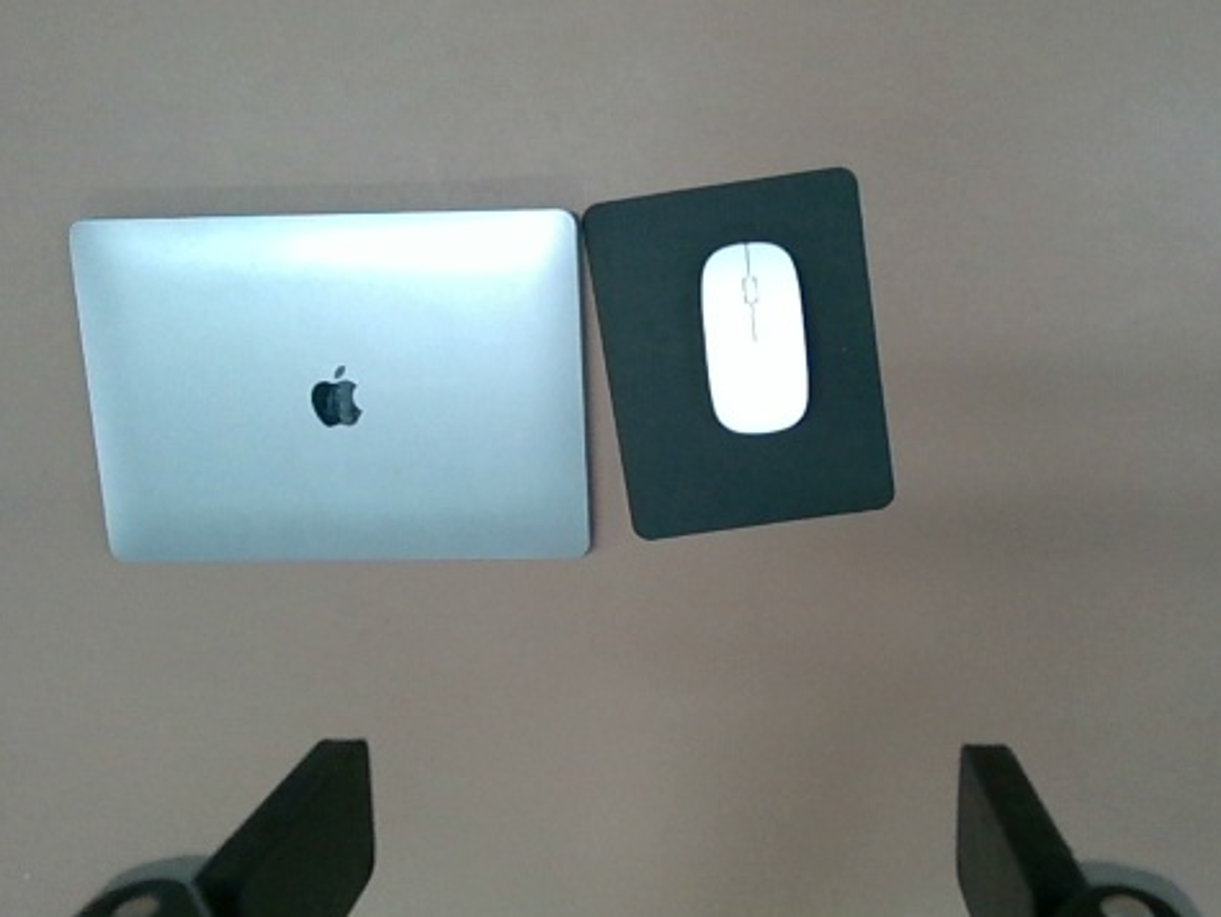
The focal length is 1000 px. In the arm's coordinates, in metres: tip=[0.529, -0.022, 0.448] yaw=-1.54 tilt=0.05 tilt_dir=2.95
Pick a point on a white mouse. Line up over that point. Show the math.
White mouse: at (750, 279)
Spot straight below the gripper: (718, 418)
Error right in the image ≈ 0.021 m
Error up in the image ≈ 0.084 m
Image right, in the arm's axes = (cos(yaw), sin(yaw)) = (cos(-1.54), sin(-1.54)) = (0.031, -1.000)
Image up, in the arm's axes = (-sin(yaw), cos(yaw)) = (1.000, 0.031)
Move = error right × image right + error up × image up = 0.021 × (0.031, -1.000) + 0.084 × (1.000, 0.031) = (0.085, -0.018) m
Goal = tip + move = (0.529, -0.022) + (0.085, -0.018) = (0.614, -0.040) m
Length of the move = √(0.085² + (-0.018)²) = 0.087 m
Lined up before moving (within 0.02 m)? 0.087 ≥ 0.02, so no
